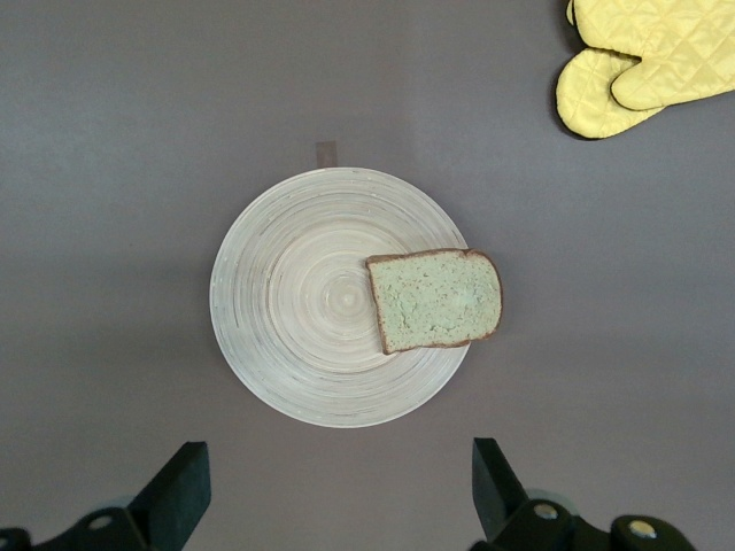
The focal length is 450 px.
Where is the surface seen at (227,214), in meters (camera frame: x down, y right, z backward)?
(-0.078, -0.168, -0.521)

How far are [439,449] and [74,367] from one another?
1.533 ft

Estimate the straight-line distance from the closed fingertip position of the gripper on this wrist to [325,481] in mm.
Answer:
464

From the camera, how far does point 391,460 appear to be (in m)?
0.579

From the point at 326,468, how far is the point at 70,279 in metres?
0.390

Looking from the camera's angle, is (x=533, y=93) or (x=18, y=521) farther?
(x=18, y=521)

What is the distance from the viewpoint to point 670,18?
0.476 metres

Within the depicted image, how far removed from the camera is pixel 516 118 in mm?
512

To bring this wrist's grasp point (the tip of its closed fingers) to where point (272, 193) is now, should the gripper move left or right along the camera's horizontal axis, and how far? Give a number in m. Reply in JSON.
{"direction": "left", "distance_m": 0.095}

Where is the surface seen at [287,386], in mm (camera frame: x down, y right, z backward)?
(125, -99, -528)

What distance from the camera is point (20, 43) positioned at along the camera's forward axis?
1.567ft

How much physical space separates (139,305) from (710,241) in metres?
0.697

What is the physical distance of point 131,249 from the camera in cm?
52.0

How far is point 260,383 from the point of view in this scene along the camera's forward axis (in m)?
0.518

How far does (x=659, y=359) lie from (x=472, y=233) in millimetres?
292

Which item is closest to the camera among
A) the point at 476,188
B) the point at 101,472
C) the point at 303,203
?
the point at 303,203

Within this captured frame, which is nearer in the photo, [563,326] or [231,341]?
[231,341]

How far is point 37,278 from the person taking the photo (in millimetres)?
519

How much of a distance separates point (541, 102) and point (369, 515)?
561 millimetres

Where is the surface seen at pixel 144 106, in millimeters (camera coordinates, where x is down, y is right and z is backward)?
(-195, -254, -493)

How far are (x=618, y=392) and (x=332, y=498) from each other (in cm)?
39.6

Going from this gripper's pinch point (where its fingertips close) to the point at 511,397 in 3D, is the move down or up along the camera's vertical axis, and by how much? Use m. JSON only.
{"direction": "down", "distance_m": 0.088}

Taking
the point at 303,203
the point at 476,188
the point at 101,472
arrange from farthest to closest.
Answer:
1. the point at 101,472
2. the point at 476,188
3. the point at 303,203

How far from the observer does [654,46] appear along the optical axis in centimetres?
47.7

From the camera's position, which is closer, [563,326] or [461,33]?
[461,33]

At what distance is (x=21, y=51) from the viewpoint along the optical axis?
0.479m

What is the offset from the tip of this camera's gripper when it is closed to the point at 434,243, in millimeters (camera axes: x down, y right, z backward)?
(-104, 82, -340)
